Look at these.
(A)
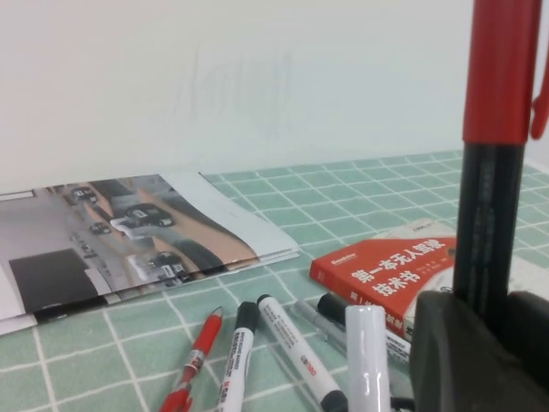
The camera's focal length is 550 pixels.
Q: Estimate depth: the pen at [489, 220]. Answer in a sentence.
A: From the viewpoint of this photo, the pen at [489, 220] is 10.7 cm away.
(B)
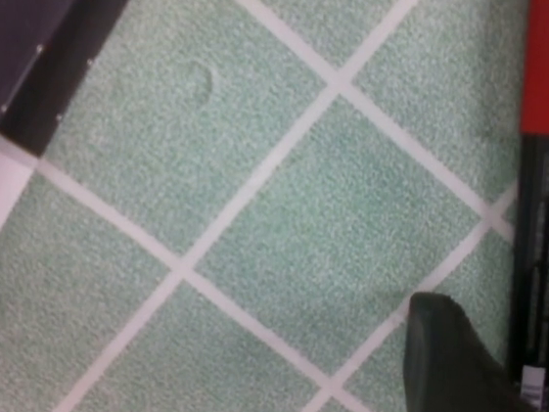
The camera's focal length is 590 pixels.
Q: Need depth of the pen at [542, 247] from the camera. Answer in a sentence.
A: Along the camera's viewing axis, the pen at [542, 247] is 10.5 cm out.
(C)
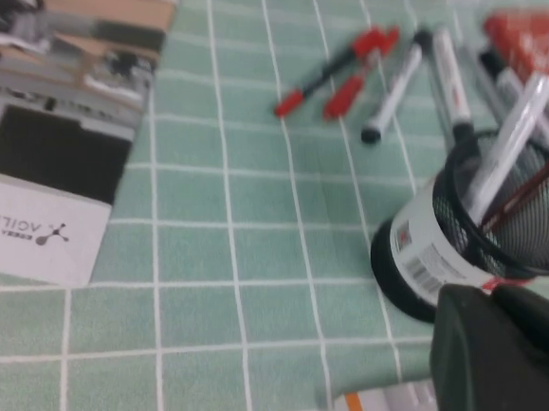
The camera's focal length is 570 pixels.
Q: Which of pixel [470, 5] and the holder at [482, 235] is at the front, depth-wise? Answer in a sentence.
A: Comparing pixel [470, 5] with the holder at [482, 235], the nearer to the camera is the holder at [482, 235].
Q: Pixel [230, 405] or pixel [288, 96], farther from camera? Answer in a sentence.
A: Depth comparison of pixel [230, 405] and pixel [288, 96]: the farther is pixel [288, 96].
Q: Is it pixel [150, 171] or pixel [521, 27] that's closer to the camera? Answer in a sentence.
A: Of the two, pixel [150, 171] and pixel [521, 27], the one nearest the camera is pixel [150, 171].
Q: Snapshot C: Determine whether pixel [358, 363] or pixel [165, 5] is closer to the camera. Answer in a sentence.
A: Between pixel [358, 363] and pixel [165, 5], the one that comes first in depth is pixel [358, 363].
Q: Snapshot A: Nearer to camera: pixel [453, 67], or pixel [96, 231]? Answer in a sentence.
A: Pixel [453, 67] and pixel [96, 231] differ in depth, and the closer of them is pixel [96, 231].
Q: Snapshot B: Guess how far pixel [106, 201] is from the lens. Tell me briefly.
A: Pixel [106, 201] is at a depth of 11.1 cm.
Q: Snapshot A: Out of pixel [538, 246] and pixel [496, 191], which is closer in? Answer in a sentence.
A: Out of pixel [538, 246] and pixel [496, 191], closest to the camera is pixel [496, 191].
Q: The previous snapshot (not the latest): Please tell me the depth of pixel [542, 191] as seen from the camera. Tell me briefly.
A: Pixel [542, 191] appears at a camera distance of 10.3 cm.
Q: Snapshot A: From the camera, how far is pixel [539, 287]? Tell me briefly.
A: Pixel [539, 287] has a depth from the camera of 48.3 cm.
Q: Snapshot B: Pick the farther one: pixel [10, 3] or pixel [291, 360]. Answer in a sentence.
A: Of pixel [10, 3] and pixel [291, 360], the more remote from the camera is pixel [291, 360].
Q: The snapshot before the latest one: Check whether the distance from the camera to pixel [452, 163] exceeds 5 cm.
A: yes
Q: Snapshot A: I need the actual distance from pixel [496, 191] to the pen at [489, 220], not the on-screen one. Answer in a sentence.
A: In the real scene, pixel [496, 191] and the pen at [489, 220] are separated by 0.6 cm, point to point.
